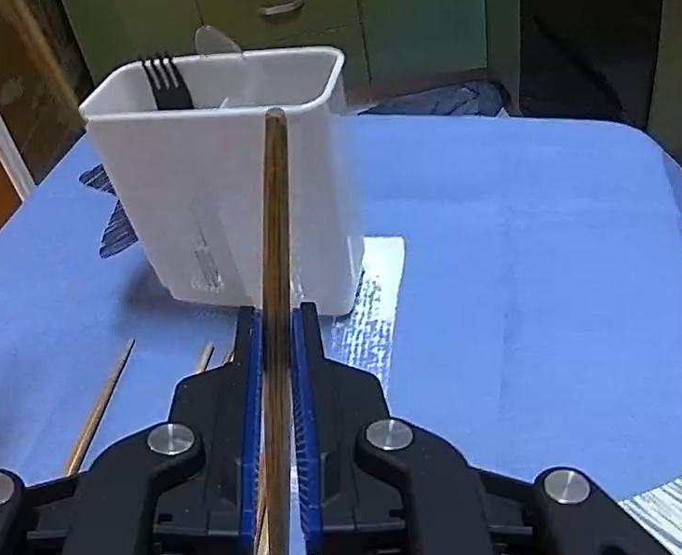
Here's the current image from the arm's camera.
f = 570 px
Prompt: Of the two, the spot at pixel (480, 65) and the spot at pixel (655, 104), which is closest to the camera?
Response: The spot at pixel (655, 104), by the look of it.

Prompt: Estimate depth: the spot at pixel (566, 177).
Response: Its depth is about 42.6 cm.

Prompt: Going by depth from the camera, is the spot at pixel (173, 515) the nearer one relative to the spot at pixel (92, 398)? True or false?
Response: true

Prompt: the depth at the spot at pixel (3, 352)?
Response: The spot at pixel (3, 352) sits about 37.6 cm away.

